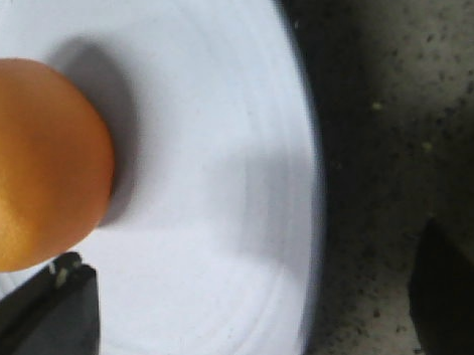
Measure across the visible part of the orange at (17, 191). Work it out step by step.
Real size ≈ 7.0 cm
Edge pixels: (17, 59), (17, 269)
Size in pixels = 269 - 59 = 210 px
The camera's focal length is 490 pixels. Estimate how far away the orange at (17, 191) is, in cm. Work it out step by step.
Distance from the camera = focal length · real size / size in pixels = 490 · 7.0 / 210 = 16.3 cm
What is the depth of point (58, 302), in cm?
9.7
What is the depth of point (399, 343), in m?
0.142
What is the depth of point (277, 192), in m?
0.147
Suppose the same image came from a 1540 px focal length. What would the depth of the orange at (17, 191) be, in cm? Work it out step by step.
Distance from the camera = focal length · real size / size in pixels = 1540 · 7.0 / 210 = 51.3 cm
